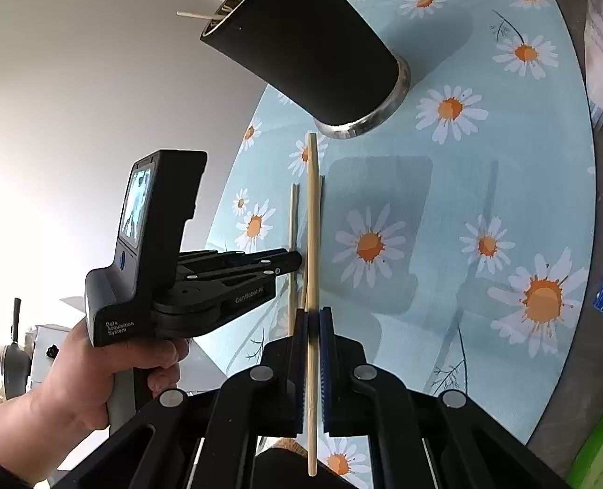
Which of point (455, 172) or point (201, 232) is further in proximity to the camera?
point (201, 232)

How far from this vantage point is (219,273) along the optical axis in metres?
0.18

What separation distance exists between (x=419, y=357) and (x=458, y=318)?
37 mm

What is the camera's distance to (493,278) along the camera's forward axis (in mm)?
149

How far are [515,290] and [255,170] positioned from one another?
318 millimetres

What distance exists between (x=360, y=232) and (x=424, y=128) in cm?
10.2

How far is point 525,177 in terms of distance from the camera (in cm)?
14.3

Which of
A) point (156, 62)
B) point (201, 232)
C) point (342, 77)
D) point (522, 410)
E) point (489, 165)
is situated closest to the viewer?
point (522, 410)

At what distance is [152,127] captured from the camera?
1.16 metres

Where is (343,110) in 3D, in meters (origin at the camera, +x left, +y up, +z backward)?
(-0.036, 0.120, -0.235)

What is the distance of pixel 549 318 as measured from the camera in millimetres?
116

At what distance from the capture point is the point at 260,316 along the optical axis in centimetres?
28.7

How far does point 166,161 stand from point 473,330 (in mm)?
202

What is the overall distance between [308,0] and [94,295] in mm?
230

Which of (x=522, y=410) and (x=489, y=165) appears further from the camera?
(x=489, y=165)

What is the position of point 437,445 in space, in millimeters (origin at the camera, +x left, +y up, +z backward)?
(-35, -53, -56)

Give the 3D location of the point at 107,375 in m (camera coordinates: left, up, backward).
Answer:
(0.113, -0.075, -0.126)

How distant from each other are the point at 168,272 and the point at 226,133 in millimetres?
1475

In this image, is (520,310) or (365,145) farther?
(365,145)

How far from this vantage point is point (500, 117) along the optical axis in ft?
0.52

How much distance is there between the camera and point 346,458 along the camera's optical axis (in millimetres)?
182

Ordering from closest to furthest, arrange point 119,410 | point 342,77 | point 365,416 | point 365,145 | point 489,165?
point 365,416
point 119,410
point 489,165
point 342,77
point 365,145

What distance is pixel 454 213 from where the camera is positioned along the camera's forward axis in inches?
6.96
